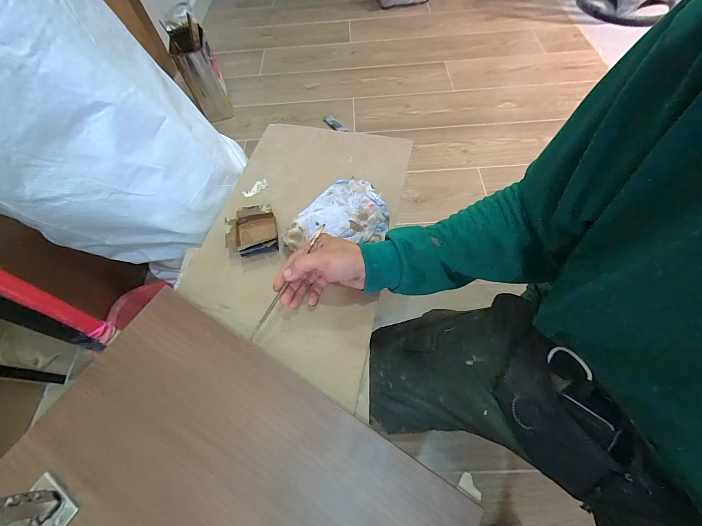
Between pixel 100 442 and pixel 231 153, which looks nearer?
pixel 100 442

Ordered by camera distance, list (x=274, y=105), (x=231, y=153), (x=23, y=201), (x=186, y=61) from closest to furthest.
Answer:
1. (x=23, y=201)
2. (x=231, y=153)
3. (x=186, y=61)
4. (x=274, y=105)

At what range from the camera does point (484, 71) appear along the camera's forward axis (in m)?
1.245

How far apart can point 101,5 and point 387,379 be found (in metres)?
0.749

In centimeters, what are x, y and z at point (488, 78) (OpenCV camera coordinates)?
(56.4, -75.5, 121.5)

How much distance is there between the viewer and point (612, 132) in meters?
0.242

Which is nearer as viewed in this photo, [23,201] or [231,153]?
[23,201]

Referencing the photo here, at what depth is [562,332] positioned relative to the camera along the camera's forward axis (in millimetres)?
342

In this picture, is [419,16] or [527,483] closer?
[527,483]

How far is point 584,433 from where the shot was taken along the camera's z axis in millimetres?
318

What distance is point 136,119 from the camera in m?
0.437

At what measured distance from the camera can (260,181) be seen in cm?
53.7

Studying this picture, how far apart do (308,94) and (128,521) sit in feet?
4.267

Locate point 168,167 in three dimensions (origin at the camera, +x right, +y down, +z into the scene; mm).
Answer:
(-305, -160, 496)

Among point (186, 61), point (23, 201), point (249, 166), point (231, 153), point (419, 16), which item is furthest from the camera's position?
point (419, 16)

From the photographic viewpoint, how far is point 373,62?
1300mm

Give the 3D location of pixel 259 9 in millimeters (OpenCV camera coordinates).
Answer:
(-467, -1291, 1509)

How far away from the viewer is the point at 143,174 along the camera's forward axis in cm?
47.1

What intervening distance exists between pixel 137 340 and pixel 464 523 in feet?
1.426

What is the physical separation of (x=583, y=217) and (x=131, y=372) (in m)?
0.545

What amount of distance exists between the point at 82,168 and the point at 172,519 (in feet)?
1.487

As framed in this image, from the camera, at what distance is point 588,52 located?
4.118 ft

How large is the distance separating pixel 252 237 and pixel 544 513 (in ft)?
2.444
